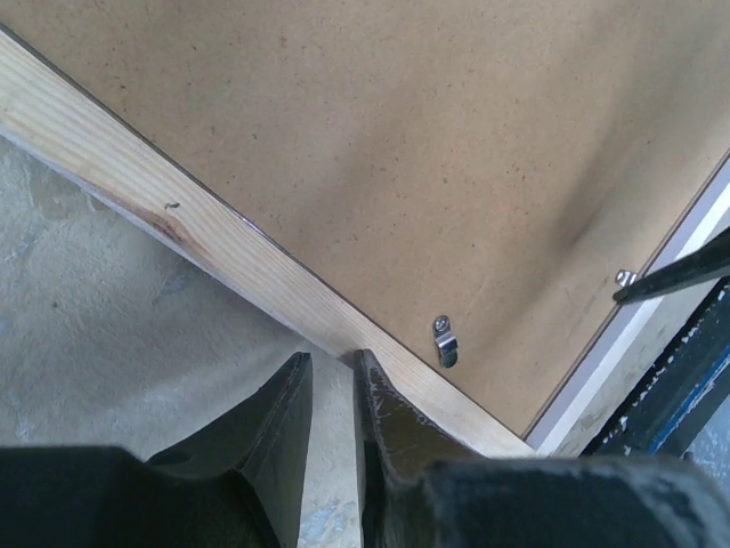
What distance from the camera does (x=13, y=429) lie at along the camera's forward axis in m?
0.123

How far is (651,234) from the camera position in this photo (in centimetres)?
23.8

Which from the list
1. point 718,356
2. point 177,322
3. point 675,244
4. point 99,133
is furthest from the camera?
point 718,356

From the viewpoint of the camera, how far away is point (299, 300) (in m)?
0.139

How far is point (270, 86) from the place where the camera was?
0.123 meters

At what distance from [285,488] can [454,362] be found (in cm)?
11.7

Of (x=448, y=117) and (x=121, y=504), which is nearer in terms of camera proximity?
(x=121, y=504)

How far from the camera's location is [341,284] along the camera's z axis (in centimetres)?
15.3

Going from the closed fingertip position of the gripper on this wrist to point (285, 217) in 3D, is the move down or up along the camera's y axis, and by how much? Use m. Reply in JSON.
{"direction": "up", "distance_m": 0.042}

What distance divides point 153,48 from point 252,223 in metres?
0.047

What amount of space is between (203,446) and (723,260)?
0.151m

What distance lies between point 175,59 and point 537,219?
13.8 centimetres

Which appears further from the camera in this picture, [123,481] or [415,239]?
[415,239]

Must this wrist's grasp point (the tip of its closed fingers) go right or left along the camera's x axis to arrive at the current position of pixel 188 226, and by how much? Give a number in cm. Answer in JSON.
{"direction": "left", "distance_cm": 3.3}

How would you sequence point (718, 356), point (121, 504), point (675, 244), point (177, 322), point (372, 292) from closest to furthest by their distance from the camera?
point (121, 504) → point (177, 322) → point (372, 292) → point (675, 244) → point (718, 356)

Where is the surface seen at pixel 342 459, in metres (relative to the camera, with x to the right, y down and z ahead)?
(-0.009, 0.073, 0.191)

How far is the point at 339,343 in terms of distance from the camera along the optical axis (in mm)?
149

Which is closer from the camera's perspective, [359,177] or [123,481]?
[123,481]

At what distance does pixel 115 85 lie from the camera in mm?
107

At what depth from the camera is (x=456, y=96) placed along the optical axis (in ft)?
0.496

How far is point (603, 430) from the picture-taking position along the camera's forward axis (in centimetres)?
30.7

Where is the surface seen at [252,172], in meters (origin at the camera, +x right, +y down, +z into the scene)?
(-0.030, -0.026, 0.128)

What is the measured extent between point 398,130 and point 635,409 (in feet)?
0.893

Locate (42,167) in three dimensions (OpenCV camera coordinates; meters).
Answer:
(-0.072, -0.024, 0.108)

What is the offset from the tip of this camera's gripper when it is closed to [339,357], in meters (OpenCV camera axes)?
(0.001, -0.001, 0.002)

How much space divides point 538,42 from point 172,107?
0.389ft

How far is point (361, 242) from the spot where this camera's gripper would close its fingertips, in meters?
0.037
